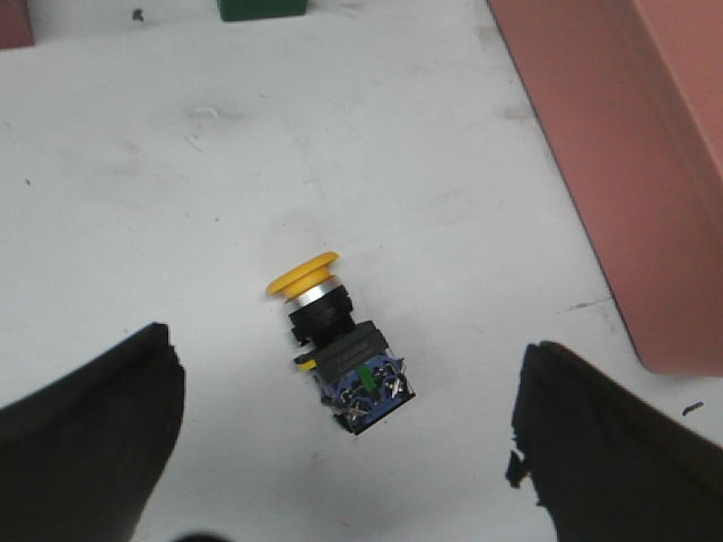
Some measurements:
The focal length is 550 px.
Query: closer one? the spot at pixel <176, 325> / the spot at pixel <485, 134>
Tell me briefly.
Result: The spot at pixel <176, 325>, by the look of it.
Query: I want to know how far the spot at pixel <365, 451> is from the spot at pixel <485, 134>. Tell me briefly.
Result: About 18.7 cm, straight-line.
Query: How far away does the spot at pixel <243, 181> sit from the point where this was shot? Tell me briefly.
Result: Approximately 28.8 cm.
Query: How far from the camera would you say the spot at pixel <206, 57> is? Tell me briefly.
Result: The camera is 30.3 cm from the spot at pixel <206, 57>.
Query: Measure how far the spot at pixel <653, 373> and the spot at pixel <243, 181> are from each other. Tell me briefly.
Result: It's about 24.2 cm.
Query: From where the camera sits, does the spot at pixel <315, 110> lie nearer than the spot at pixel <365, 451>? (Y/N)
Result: N
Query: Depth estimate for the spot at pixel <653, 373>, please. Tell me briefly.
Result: I'd say 30.2 cm.
